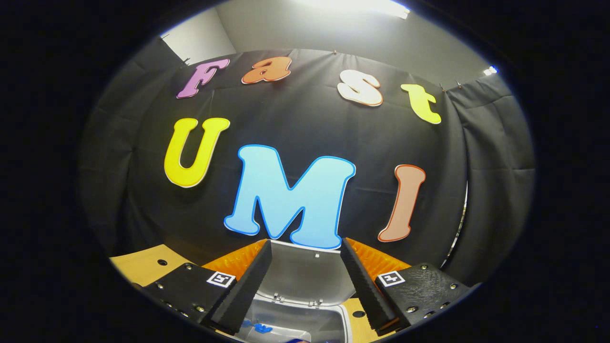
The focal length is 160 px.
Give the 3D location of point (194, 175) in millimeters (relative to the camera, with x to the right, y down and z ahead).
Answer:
(-396, -2, 429)

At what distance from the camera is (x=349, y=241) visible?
0.470ft

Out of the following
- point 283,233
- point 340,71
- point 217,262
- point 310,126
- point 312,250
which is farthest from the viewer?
point 340,71

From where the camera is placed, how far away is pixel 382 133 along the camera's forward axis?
1.469 feet

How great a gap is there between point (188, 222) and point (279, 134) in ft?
1.68

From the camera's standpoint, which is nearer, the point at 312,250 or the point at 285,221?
the point at 312,250

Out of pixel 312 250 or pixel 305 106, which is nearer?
pixel 312 250

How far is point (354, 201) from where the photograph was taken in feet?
1.37

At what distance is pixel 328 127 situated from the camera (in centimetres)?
45.0

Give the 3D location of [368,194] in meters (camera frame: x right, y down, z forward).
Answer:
(0.183, 0.061, 0.421)

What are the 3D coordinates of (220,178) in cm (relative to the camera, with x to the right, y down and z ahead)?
(-27.7, 1.0, 43.1)

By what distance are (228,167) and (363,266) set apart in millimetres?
462

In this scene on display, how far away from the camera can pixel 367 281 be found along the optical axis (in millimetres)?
68

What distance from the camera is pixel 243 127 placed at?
45.3cm

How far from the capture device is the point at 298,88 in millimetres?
479

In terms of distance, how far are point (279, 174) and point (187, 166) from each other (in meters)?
0.37

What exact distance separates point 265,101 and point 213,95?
0.28m

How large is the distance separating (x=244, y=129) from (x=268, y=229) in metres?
0.36

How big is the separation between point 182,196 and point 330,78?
784 mm

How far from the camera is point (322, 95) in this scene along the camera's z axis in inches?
18.66

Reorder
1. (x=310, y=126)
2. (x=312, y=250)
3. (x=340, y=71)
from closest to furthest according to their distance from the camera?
(x=312, y=250) < (x=310, y=126) < (x=340, y=71)

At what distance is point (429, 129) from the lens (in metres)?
0.45
